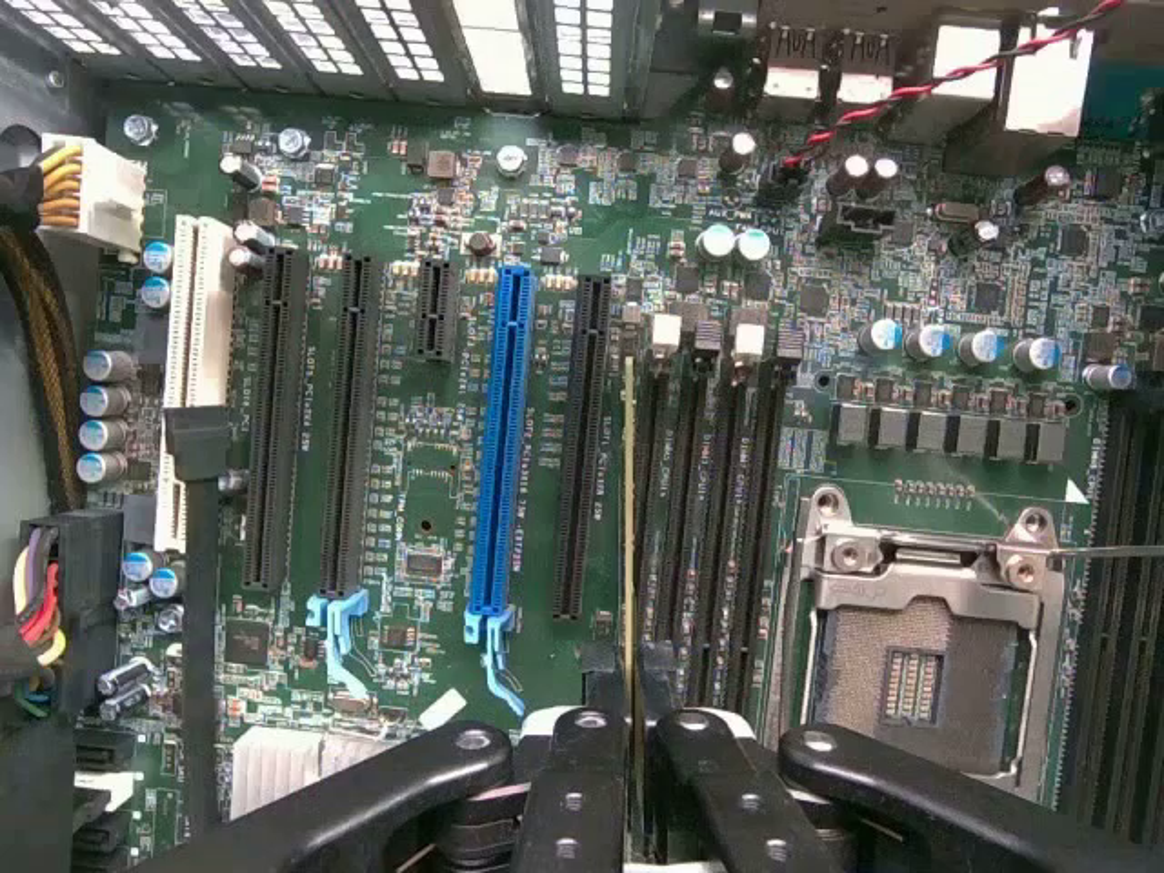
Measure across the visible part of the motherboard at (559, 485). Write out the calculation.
True size ≈ 26.8 cm
Opposite edges: (94, 470), (1094, 503)
Size in the image = √((1094 - 94)² + (503 - 470)²) = 1001 px
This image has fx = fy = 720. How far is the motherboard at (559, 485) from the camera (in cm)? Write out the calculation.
Depth = focal length × true size / size in the image = 720 × 26.8 / 1001 = 19.3 cm
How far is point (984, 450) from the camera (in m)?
0.189
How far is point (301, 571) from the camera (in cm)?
19.7
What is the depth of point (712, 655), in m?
0.192
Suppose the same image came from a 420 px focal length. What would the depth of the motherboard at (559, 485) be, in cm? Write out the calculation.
Depth = focal length × true size / size in the image = 420 × 26.8 / 1001 = 11.2 cm
